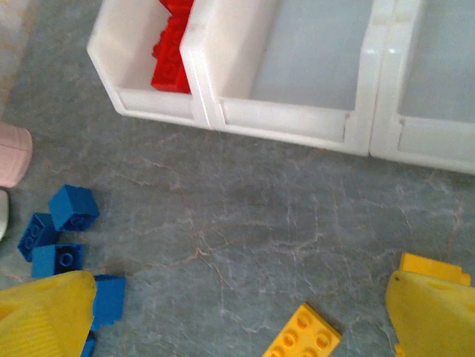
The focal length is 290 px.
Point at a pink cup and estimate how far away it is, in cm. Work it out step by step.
Position in the image: (15, 139)
Edge pixels: (16, 127), (16, 184)
Size in the image = 184 − 127 = 57 px
Physical size ≈ 8.1 cm
Depth = focal length × physical size ÷ size in the image = 290 × 8.1 ÷ 57 = 41.2 cm
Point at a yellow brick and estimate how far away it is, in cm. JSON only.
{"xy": [307, 336], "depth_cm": 19.4}
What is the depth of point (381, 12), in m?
0.142
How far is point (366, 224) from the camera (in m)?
0.200
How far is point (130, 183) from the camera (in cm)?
31.0
